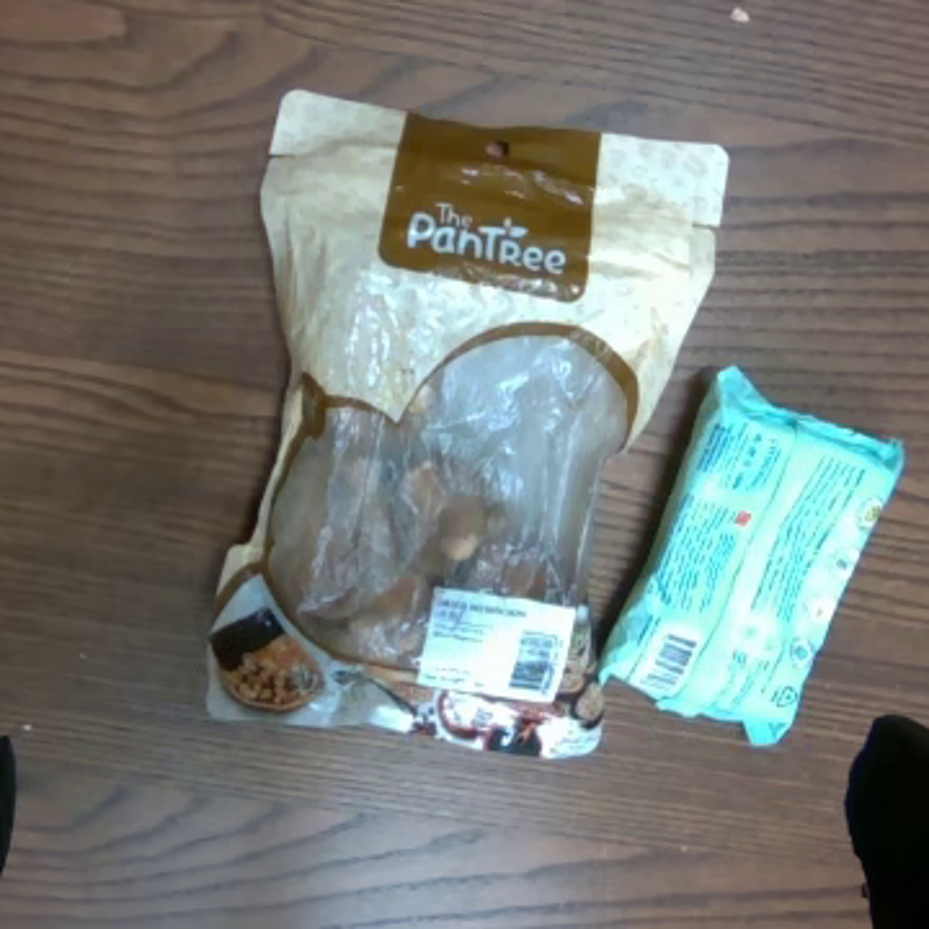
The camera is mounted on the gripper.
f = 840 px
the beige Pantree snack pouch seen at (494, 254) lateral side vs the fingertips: right
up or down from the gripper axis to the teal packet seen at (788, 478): down
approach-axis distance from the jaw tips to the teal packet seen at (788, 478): 19.0 centimetres
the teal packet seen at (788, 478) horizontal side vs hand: right
